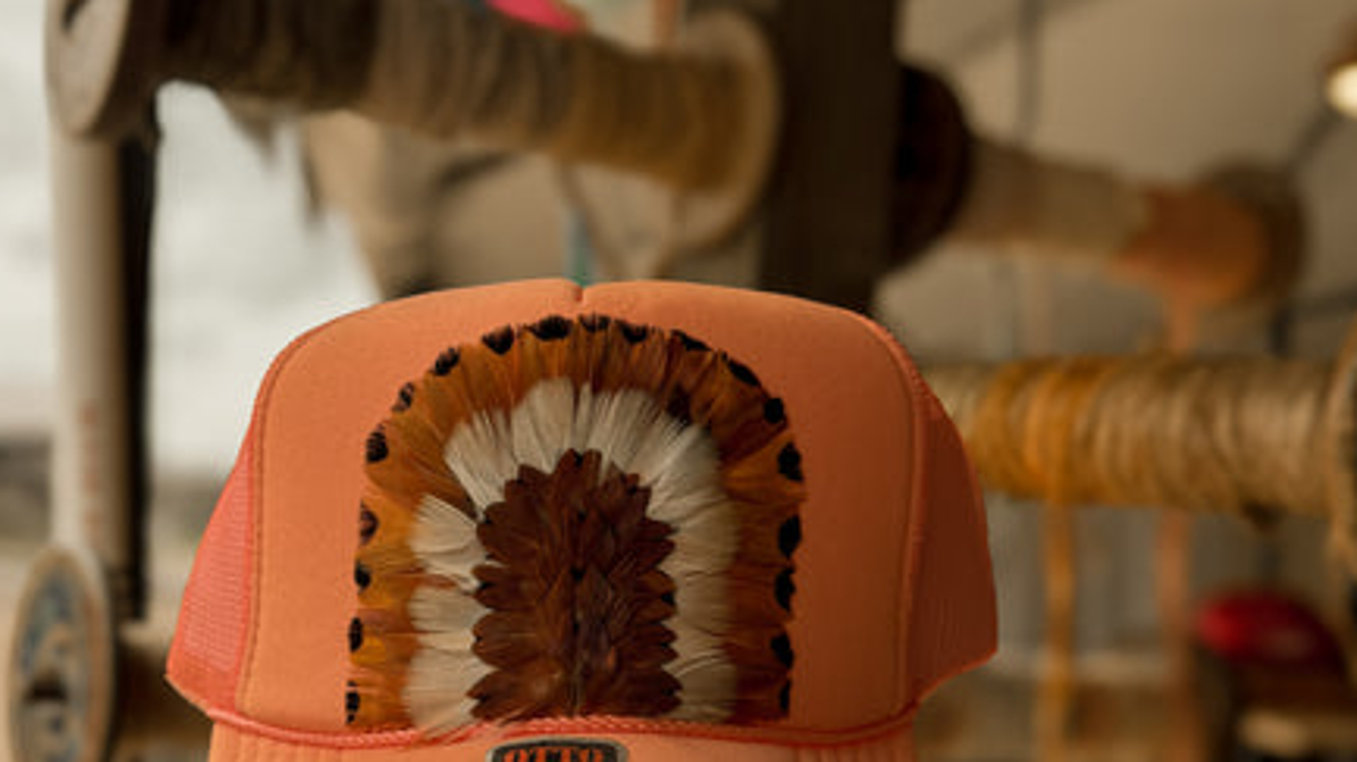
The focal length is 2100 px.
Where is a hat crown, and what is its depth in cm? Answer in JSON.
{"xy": [587, 522], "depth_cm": 49.5}
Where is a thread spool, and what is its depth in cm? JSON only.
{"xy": [374, 45], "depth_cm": 68.9}
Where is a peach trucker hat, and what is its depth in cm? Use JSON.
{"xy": [578, 672], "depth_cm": 50.4}
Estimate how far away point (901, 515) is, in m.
0.52
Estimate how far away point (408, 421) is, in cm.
50.0
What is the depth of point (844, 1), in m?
0.77
